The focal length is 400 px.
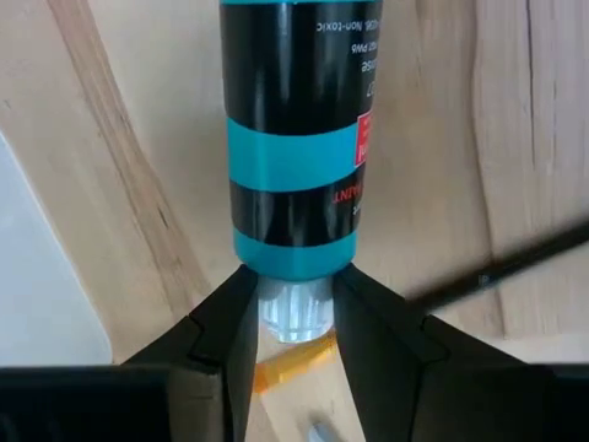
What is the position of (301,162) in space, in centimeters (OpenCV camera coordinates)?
(0.1, -1.2, 8.3)

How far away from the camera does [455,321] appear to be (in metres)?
0.135

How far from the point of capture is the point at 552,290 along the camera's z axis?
128mm

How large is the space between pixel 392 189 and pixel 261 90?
0.189 feet

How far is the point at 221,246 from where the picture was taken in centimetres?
13.2

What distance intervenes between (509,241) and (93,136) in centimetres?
13.0

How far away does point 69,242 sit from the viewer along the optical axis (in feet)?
0.439

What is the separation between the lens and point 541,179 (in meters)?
0.116

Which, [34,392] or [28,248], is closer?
[34,392]

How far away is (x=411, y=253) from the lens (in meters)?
0.128

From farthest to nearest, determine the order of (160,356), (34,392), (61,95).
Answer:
(61,95) > (160,356) > (34,392)

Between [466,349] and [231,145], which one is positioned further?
[231,145]

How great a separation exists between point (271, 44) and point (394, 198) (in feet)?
0.209

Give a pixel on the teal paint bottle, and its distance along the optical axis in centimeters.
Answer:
(292,136), 8.0 centimeters

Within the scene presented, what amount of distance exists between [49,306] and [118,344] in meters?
0.030

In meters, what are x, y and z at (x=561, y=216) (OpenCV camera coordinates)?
(0.076, -0.001, 0.119)

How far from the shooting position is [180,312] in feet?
0.464

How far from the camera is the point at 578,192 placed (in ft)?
0.381
